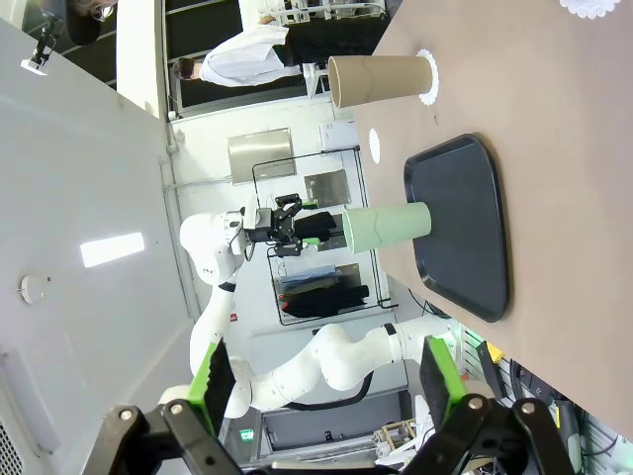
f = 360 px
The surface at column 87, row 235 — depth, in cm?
About 225 cm

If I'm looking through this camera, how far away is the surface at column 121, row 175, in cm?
About 287 cm

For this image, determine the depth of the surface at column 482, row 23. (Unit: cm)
About 34 cm

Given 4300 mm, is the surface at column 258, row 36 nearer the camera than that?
Yes

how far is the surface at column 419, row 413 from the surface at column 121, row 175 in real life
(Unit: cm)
About 303 cm

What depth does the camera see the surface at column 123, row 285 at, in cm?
About 266 cm

